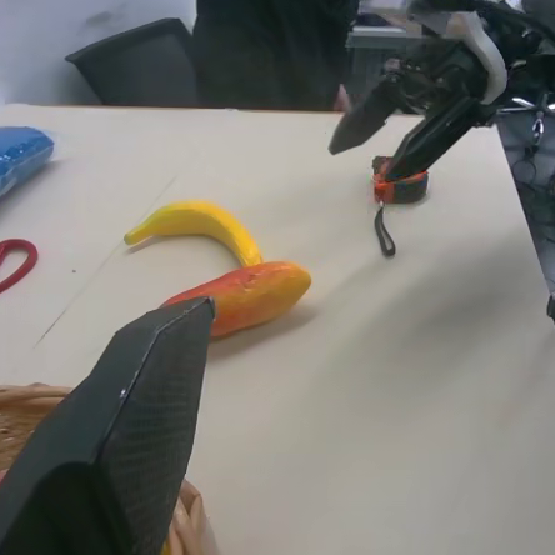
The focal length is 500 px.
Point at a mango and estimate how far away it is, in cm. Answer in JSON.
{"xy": [253, 295], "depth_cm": 35.0}
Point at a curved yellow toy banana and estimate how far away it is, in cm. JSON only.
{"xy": [199, 218], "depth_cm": 47.9}
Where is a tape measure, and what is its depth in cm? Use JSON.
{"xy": [408, 189], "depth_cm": 51.2}
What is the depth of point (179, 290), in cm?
42.9
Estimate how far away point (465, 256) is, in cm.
44.3
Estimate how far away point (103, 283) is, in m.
0.449
